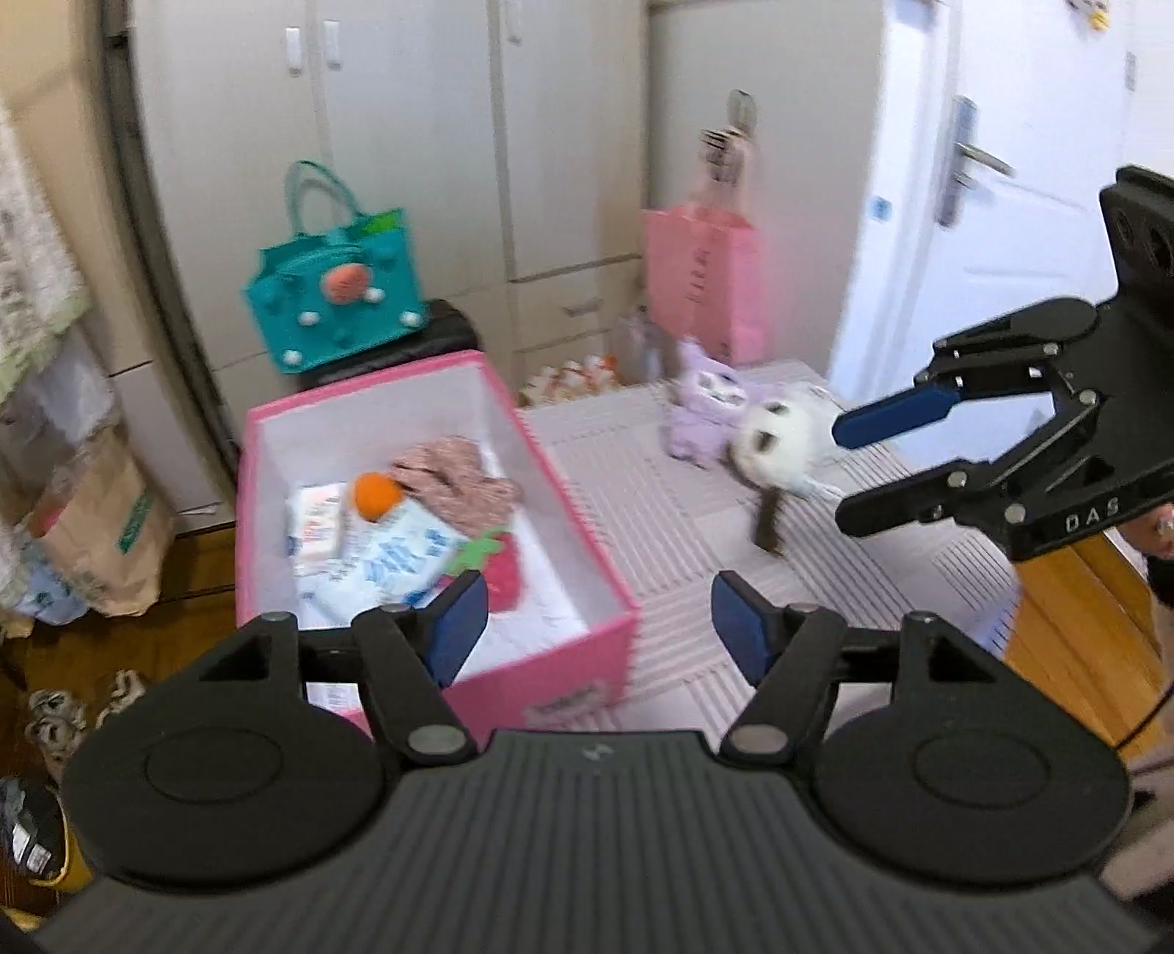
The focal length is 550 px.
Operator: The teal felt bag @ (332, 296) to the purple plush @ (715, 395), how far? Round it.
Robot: 25 inches
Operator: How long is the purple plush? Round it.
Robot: 4 inches
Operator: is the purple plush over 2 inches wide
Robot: Yep
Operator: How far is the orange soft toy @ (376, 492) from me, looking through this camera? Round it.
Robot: 16 inches
